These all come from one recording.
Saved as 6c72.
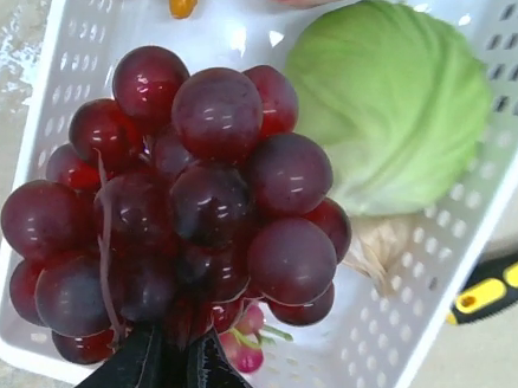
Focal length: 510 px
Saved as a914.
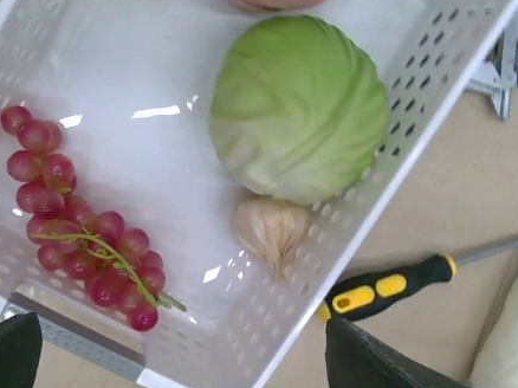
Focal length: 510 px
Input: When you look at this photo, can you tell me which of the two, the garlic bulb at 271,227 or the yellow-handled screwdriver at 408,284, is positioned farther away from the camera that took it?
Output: The yellow-handled screwdriver
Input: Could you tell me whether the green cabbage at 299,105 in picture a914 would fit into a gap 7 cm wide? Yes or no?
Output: No
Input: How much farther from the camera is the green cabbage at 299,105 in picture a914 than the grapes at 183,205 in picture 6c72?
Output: 13.0 cm
